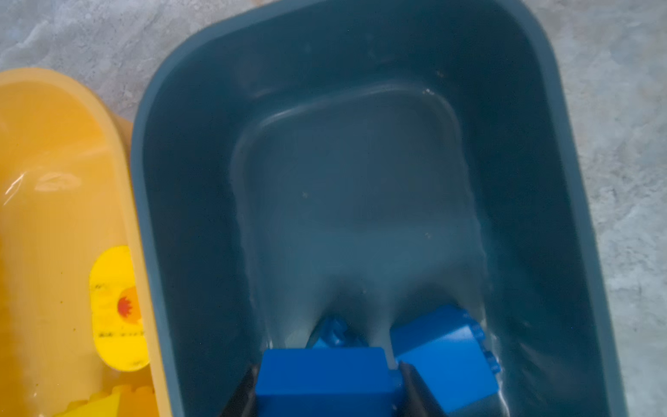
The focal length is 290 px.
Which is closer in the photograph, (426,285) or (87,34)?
(426,285)

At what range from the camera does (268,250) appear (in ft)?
0.572

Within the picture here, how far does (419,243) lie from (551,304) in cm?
6.5

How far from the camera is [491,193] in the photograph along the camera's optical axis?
148mm

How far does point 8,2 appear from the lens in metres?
0.204

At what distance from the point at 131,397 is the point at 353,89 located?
0.207 metres

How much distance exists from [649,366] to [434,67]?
18.8cm

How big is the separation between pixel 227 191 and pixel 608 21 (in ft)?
0.744

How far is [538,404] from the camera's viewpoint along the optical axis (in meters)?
0.140

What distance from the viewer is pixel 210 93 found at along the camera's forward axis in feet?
0.441

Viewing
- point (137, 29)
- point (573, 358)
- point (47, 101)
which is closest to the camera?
point (573, 358)

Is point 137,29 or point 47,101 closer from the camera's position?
point 47,101

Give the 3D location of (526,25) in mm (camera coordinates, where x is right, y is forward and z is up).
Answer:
(66, 100, 58)

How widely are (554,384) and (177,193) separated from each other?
7.31 inches

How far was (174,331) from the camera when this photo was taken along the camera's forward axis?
11.6 cm

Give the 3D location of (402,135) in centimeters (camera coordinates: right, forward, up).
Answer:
(3.9, 16.6, 3.9)

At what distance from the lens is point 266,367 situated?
0.276 feet

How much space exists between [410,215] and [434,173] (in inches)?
1.02

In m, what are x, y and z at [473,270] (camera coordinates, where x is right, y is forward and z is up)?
(0.078, 0.161, -0.032)

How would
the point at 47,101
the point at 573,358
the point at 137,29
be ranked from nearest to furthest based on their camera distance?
the point at 573,358 → the point at 47,101 → the point at 137,29

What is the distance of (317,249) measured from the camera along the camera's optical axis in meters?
0.172

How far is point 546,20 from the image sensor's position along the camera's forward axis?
0.162m

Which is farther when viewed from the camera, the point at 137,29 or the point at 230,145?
the point at 137,29
